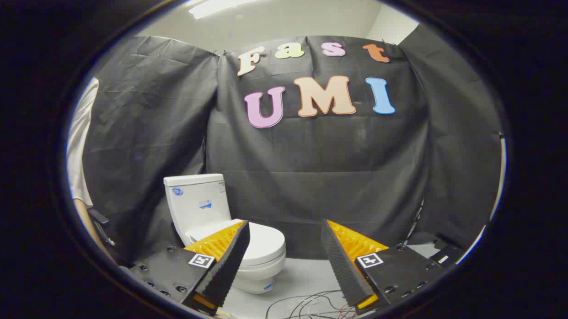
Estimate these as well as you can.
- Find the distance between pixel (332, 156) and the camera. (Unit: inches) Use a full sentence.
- The distance between the lens and pixel (332, 156) is 31.3 inches.
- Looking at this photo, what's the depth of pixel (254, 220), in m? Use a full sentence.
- Pixel (254, 220) sits 0.935 metres from the camera.
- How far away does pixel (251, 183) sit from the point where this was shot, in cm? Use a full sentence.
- The depth of pixel (251, 183) is 94.8 centimetres.
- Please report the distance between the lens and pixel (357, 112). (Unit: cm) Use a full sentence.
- Along the camera's viewing axis, pixel (357, 112) is 73.4 centimetres out.
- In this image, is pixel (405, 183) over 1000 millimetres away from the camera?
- Nope.
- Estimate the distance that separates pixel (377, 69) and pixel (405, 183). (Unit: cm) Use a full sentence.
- Pixel (377, 69) and pixel (405, 183) are 86.1 centimetres apart.
